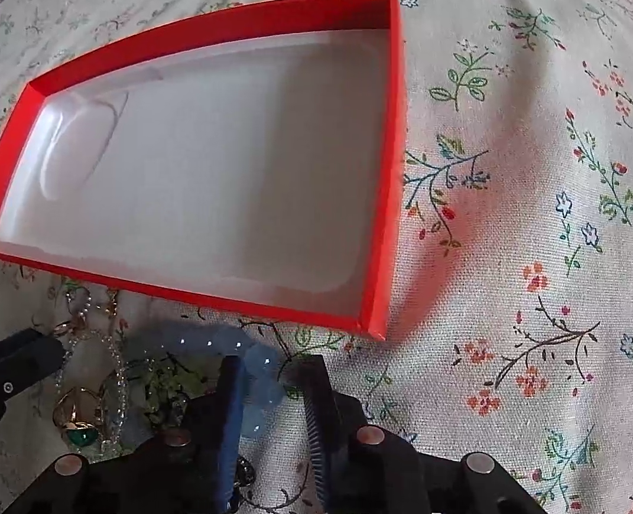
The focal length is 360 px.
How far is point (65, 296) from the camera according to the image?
15.7cm

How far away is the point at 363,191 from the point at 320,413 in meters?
0.056

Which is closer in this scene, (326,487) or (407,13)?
(326,487)

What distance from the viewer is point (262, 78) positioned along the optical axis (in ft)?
0.354

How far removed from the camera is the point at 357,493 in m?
0.064

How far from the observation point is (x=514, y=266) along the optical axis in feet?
0.375

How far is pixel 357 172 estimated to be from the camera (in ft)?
0.291

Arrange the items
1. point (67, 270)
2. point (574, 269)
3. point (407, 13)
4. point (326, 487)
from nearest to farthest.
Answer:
point (326, 487)
point (67, 270)
point (574, 269)
point (407, 13)

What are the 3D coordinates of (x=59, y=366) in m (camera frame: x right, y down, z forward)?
(-0.126, 0.054, 0.142)

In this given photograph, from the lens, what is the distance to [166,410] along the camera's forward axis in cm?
12.6

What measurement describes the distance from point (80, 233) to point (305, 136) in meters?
0.091

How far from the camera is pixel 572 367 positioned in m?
0.102

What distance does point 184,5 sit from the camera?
0.197 metres

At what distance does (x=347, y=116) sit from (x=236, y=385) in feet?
0.264

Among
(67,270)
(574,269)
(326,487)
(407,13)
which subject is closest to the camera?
(326,487)

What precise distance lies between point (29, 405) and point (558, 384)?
0.816ft

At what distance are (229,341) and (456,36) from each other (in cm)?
17.3

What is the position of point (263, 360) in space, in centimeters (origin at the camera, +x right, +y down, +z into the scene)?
(-1.8, 3.7, 12.4)

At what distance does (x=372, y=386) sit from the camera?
0.375ft

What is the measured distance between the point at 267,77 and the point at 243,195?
4.2cm

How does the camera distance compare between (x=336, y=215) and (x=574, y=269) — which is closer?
(x=336, y=215)

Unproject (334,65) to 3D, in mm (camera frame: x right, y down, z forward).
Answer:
(7, -58, 99)

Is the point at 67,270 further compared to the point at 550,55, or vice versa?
the point at 550,55
